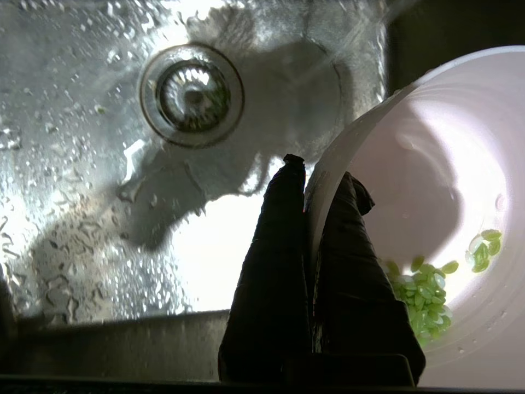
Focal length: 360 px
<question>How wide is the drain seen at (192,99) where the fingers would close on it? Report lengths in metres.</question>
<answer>0.118</answer>
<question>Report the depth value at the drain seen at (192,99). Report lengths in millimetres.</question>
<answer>419</answer>
